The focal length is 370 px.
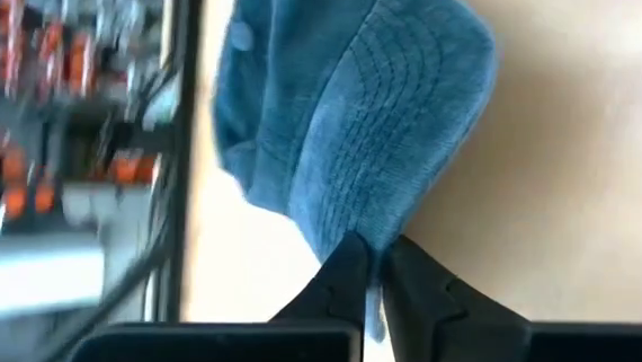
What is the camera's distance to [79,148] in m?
0.413

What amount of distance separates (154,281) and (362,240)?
18.22 inches

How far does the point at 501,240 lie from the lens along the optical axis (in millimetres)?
139

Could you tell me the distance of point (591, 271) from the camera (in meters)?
0.114

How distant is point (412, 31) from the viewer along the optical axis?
121 millimetres

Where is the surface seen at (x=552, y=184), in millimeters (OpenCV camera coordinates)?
(82, 1, 125)

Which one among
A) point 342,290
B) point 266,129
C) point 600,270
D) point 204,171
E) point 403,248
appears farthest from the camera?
point 204,171

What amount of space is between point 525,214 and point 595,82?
50 mm

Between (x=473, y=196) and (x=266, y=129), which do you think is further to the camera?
(x=266, y=129)

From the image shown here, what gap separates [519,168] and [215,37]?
1.133 ft

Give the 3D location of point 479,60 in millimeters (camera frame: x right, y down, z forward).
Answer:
(46, -35, 104)

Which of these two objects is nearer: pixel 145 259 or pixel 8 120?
pixel 8 120

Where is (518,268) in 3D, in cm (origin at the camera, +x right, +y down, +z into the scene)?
(7.5, 3.3, 13.3)

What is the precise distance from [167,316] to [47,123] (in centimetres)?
27.1

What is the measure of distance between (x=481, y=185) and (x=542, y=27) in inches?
2.46

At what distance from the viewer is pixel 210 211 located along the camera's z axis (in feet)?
1.269

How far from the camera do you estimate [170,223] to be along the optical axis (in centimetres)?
46.9

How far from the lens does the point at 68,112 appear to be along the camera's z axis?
39.2 centimetres

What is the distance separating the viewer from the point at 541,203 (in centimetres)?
12.8

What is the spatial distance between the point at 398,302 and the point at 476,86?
0.210 feet

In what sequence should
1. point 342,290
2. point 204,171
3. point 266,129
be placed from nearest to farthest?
point 342,290 < point 266,129 < point 204,171

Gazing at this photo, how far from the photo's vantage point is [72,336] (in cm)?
42.8

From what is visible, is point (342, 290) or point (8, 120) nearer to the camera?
point (342, 290)
